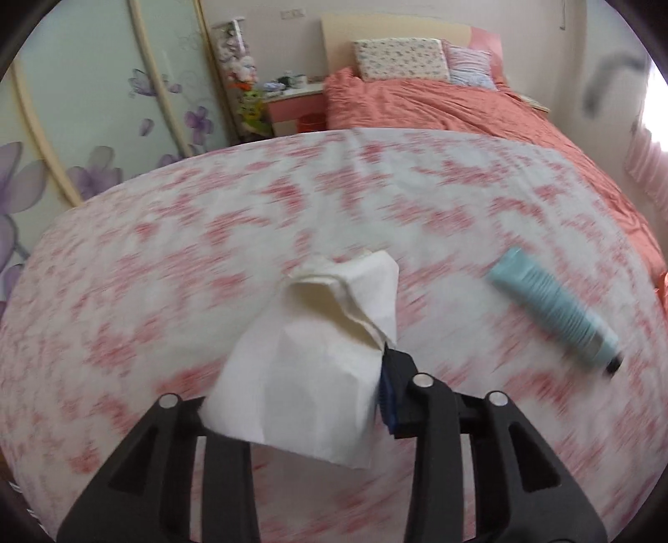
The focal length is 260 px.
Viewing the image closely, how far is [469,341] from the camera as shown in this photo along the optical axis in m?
0.118

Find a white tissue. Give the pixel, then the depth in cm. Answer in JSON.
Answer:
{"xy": [309, 363], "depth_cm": 8.1}

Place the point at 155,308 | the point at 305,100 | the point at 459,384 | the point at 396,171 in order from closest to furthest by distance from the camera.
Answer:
the point at 459,384
the point at 155,308
the point at 396,171
the point at 305,100

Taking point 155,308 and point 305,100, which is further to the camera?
point 305,100

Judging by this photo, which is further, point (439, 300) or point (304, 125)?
point (304, 125)

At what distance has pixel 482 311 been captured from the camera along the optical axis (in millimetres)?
127

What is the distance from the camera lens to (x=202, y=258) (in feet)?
0.578

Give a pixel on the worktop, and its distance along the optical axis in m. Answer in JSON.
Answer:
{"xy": [167, 271], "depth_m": 0.173}

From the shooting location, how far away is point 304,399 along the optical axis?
0.242 feet

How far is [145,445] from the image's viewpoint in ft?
0.151

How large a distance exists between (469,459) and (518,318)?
0.084m

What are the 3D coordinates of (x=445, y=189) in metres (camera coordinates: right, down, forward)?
(0.095, -0.071, 0.194)

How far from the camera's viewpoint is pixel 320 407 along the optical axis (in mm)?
74

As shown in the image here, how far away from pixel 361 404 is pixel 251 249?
13.3 centimetres

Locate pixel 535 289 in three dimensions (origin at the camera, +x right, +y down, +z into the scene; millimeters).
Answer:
(129, 10, 126)

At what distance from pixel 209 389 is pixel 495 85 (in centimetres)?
237.5

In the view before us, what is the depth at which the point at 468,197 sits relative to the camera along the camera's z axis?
0.608 feet

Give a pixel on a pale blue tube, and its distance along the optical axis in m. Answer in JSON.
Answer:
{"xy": [551, 309], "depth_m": 0.110}

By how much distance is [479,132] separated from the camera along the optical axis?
32.61 inches

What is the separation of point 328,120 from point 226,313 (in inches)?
48.49

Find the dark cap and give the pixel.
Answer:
(613, 364)
